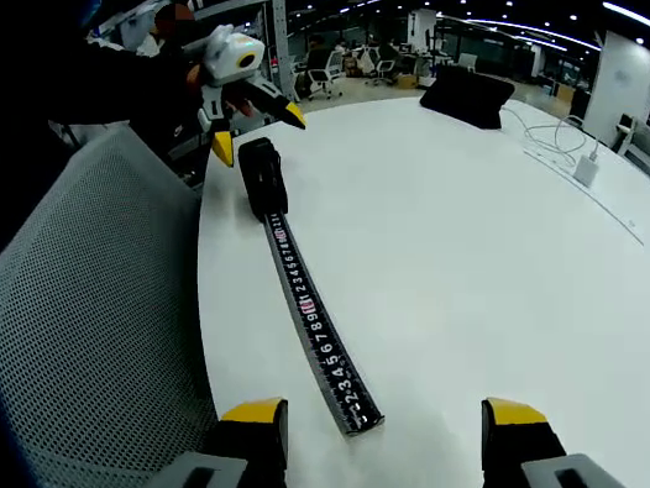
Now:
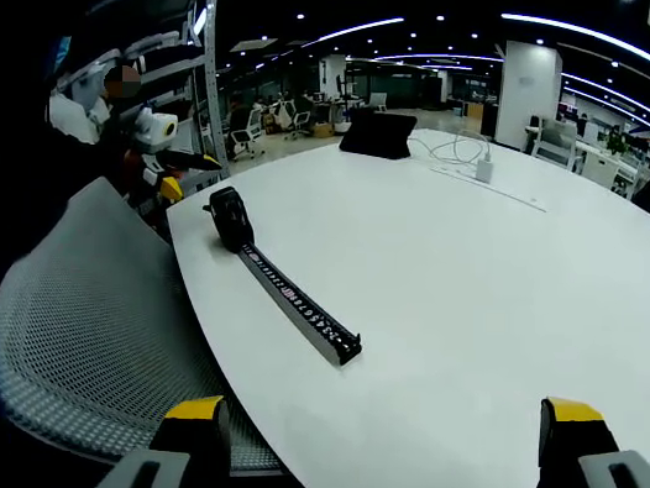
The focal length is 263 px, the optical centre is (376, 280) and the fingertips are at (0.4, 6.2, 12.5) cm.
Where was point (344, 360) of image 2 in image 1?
[356, 431]
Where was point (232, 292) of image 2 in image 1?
[244, 279]
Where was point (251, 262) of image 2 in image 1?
[274, 243]
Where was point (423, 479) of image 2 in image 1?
out of view
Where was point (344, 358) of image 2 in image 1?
[356, 430]
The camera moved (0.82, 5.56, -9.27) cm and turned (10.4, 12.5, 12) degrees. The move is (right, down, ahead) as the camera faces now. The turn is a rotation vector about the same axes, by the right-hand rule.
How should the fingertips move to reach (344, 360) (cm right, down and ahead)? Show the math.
Same point in image 1: (356, 431)
Lens distortion: too large to triangulate
Depth ≈ 21.6 cm
Right of the camera ≈ -2.8 cm
Down from the camera ≈ 6.9 cm
From the fingertips = (right, down, depth) − fingertips = (-2.8, 6.9, 21.6) − (0.4, 6.2, 12.5) = (-3.2, 0.7, 9.1) cm
Is that point where the fingertips would close? no
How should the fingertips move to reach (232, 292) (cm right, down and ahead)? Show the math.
Same point in image 1: (244, 279)
Lens distortion: significant, but it mostly cancels in the depth
Without the rotation = (244, 279) rotated by (-10.4, -12.5, -12) degrees = (166, 370)
Parallax in y = 370 − 292 = 78 px
Pixels from centre = 370 − 280 = 90 px
Depth = (focal length × move down − pixels from centre × move ahead) / parallax = (263 × 5.56 − 90 × (-9.27)) / 78 = (1462.28 − (-834.3)) / 78 = 2296.58 / 78 = 29.4 cm
Right of the camera ≈ -18.0 cm
Down from the camera ≈ 1.5 cm
From the fingertips = (right, down, depth) − fingertips = (-18.0, 1.5, 29.4) − (0.4, 6.2, 12.5) = (-18.4, -4.7, 16.9) cm
Is that point where the fingertips would close? no
